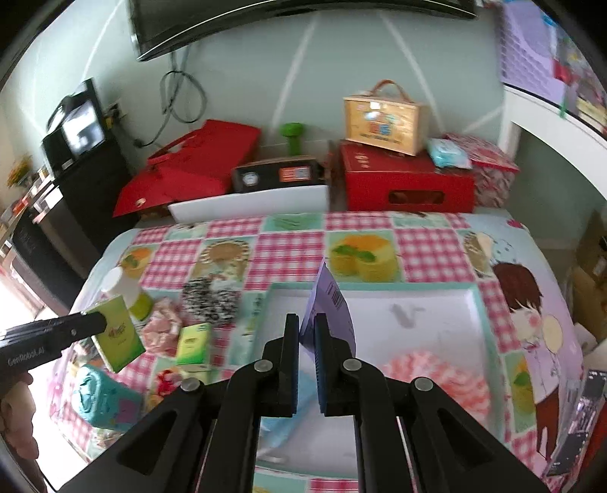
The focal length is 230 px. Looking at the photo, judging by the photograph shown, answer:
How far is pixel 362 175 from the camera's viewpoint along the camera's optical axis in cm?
45.9

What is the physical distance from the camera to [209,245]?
0.421m

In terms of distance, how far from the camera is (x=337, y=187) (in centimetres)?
55.7

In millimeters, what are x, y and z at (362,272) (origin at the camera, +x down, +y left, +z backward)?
(17, -87, -332)

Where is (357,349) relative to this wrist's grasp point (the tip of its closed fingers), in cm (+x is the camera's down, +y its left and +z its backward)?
(6.7, -6.4, -12.4)

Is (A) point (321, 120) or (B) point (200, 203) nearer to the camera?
(B) point (200, 203)

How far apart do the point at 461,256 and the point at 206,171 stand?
0.534 m

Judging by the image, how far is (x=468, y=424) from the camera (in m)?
0.040

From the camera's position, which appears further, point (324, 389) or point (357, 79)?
point (357, 79)

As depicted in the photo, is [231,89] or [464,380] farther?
[231,89]

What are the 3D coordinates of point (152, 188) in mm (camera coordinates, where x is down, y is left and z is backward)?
(-215, 444, -563)

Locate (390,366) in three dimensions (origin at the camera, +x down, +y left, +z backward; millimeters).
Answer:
(113, -94, -218)

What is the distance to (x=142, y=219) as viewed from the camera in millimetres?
710

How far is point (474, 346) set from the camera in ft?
0.720

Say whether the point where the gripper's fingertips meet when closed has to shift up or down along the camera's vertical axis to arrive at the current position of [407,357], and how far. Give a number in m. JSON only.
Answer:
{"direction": "down", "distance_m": 0.067}

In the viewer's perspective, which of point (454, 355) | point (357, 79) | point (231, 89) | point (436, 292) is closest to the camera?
point (454, 355)

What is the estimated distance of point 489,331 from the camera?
0.204 m

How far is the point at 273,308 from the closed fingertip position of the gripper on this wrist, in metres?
0.182

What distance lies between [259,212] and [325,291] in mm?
398

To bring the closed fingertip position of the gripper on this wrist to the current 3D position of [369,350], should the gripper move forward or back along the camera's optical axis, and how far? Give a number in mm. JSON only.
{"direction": "forward", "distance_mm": 120}

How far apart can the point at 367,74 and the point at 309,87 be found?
172 mm

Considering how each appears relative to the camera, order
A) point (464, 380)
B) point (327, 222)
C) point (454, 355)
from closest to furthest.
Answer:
point (464, 380), point (454, 355), point (327, 222)

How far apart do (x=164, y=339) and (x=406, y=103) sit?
640 mm

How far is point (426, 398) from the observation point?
55 mm

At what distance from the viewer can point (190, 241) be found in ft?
1.442

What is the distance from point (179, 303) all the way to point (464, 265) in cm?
46.7

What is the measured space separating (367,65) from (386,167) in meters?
0.331
